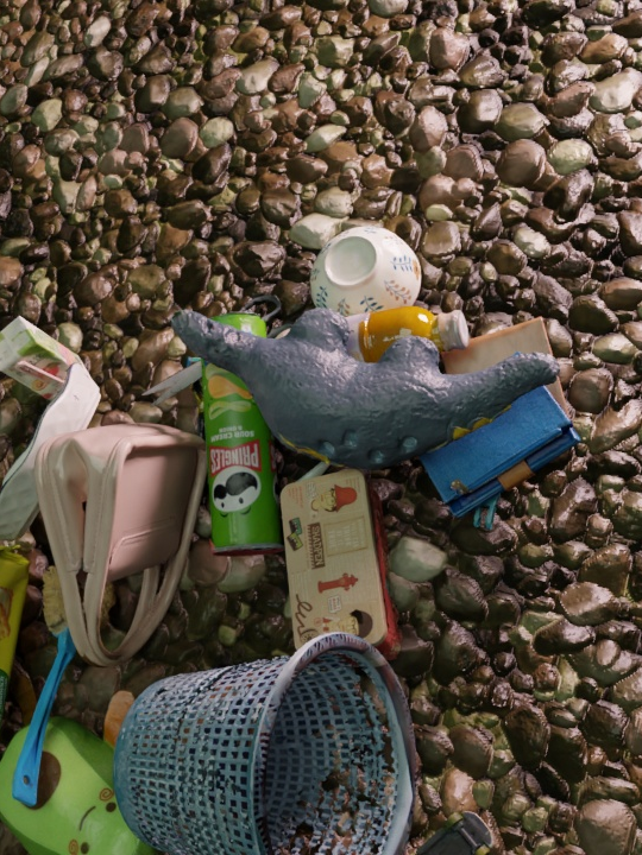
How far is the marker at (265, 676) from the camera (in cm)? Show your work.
Opposite edges: (205, 674), (348, 670)
Real size parallel to the image plane ≈ 13.5 cm
Apparent size = √((348 − 205)² + (674 − 670)²) = 143 px
Focal length ≈ 1090 px
Distance from the camera = focal length × real size / apparent size = 1090 × 13.5 / 143 = 102.9 cm
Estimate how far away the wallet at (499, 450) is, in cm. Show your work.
Opposite edges: (442, 501), (572, 422)
Real size parallel to the image plane ≈ 13.9 cm
Apparent size = √((572 − 442)² + (501 − 422)²) = 152 px
Distance from the camera = focal length × real size / apparent size = 1090 × 13.9 / 152 = 99.7 cm
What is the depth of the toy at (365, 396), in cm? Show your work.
Opposite edges: (178, 312), (542, 386)
Real size parallel to the image plane ≈ 33.8 cm
Apparent size = √((542 − 178)² + (386 − 312)²) = 371 px
Distance from the camera = focal length × real size / apparent size = 1090 × 33.8 / 371 = 99.3 cm
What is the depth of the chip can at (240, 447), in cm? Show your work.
Opposite edges: (231, 312), (248, 555)
Real size parallel to the image plane ≈ 23.9 cm
Apparent size = √((248 − 231)² + (555 − 312)²) = 244 px
Distance from the camera = focal length × real size / apparent size = 1090 × 23.9 / 244 = 106.8 cm
